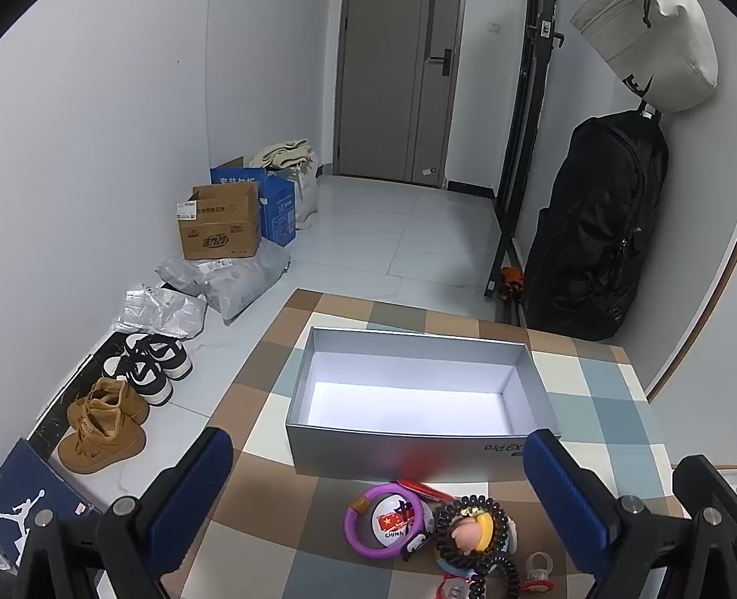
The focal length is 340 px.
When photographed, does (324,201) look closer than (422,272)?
No

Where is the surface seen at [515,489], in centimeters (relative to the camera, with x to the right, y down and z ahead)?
(11.3, 14.2, 21.2)

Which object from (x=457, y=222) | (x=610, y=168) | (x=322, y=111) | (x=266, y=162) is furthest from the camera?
(x=322, y=111)

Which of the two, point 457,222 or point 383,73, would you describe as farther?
point 383,73

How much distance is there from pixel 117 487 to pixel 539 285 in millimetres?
992

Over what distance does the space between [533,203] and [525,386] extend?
3.964ft

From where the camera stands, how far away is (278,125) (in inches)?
65.04

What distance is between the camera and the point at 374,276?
1.282m

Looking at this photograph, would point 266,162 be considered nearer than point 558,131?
No

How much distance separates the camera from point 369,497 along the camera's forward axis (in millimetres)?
201

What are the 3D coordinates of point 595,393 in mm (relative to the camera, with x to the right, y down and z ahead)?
(244, 94, 296)

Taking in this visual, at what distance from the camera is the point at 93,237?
0.706 m

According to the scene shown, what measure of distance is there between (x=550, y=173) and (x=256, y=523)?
128.4 cm

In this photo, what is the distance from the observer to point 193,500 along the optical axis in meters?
0.068

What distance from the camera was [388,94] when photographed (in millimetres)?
2109

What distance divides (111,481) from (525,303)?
1009mm

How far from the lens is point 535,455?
8.9cm

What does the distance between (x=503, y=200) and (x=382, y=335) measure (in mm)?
2132

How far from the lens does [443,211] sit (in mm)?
1992

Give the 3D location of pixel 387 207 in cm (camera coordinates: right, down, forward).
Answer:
(11.1, -54.6, 196.0)

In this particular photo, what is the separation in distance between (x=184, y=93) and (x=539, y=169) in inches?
53.08

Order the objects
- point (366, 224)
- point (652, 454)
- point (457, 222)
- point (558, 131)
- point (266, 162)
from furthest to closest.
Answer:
point (457, 222) > point (366, 224) > point (266, 162) > point (558, 131) > point (652, 454)

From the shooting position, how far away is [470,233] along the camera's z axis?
1.728 meters
